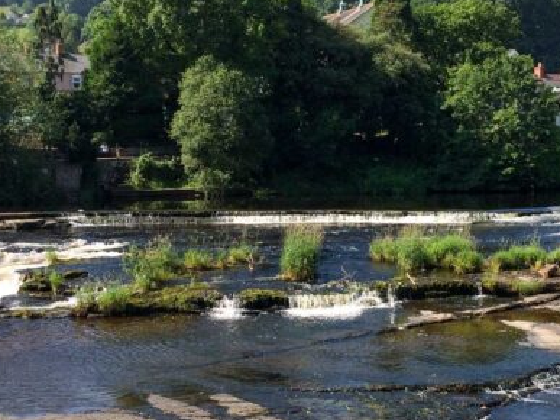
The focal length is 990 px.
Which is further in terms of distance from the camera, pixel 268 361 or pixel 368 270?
pixel 368 270

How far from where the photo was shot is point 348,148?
2990 inches

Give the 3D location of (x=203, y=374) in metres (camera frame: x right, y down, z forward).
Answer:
(-1.81, 3.91, 23.87)

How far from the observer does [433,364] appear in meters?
24.3

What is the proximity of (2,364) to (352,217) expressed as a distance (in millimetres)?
30262

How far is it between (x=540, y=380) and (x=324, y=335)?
6.91 m

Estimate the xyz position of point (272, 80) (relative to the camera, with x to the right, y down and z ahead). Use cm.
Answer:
(-47, -912, 7053)

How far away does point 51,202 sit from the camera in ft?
210

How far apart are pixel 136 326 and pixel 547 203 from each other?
40.6 meters

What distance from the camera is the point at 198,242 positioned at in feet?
148

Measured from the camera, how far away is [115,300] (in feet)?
101

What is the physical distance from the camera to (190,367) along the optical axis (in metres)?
24.6

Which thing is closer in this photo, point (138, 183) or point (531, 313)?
point (531, 313)

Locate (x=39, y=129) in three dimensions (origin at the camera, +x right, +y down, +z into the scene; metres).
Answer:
(-15.18, -5.09, 65.05)

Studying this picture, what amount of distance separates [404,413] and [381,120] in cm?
5644

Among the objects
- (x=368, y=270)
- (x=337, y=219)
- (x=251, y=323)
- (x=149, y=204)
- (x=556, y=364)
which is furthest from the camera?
(x=149, y=204)

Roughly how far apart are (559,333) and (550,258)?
974 cm

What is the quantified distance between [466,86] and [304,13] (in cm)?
1334

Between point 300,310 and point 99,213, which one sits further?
point 99,213

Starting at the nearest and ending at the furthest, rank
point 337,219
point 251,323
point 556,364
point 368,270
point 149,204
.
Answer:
point 556,364
point 251,323
point 368,270
point 337,219
point 149,204

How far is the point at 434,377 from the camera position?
23.1 metres

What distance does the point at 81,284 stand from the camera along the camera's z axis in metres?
34.7

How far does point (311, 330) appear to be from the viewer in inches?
1108
